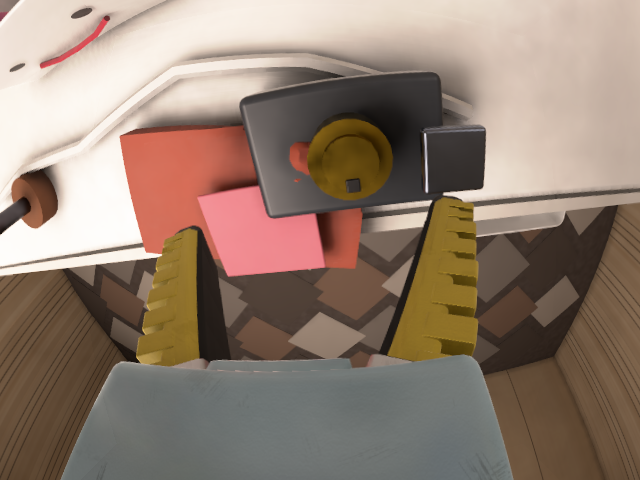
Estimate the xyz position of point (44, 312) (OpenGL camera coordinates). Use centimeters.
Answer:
(-164.0, -43.2, -122.1)

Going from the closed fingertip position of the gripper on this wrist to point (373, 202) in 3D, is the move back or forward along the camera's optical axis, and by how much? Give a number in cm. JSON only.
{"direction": "forward", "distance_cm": 6.3}

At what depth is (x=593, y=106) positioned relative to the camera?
0.610ft

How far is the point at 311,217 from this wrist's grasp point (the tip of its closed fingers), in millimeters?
86

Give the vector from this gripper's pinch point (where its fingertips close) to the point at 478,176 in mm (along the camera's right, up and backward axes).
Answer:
(87, 32, -3)

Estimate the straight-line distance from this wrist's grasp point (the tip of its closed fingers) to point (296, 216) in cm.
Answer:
8.8

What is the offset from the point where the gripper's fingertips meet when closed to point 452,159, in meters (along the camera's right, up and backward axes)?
(0.070, 0.039, 0.001)

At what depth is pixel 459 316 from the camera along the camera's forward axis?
2.61 inches

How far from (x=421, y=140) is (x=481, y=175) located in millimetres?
39

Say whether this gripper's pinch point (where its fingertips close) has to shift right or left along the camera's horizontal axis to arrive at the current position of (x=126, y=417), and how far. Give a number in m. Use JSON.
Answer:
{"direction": "left", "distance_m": 0.035}

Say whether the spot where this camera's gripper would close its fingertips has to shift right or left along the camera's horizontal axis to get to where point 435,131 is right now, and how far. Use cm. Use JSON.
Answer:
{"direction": "right", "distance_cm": 5.9}

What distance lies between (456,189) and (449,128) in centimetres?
3.4

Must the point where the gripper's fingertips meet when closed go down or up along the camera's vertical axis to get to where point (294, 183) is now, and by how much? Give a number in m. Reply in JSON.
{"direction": "up", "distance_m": 0.036}

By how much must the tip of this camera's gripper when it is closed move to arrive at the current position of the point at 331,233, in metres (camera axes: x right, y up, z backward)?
(0.012, 0.004, -0.109)

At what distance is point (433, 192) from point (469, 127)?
4.0 cm

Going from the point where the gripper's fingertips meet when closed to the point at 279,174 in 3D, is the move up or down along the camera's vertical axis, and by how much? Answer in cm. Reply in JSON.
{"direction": "up", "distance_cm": 4.2}

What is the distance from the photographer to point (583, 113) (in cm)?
19.2

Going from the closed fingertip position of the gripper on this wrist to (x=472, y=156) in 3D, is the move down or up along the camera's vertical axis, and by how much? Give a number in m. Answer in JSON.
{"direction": "up", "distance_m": 0.041}

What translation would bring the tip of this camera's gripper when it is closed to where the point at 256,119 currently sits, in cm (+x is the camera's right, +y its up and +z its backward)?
(-3.8, 7.4, -3.6)

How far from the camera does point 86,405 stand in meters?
1.353
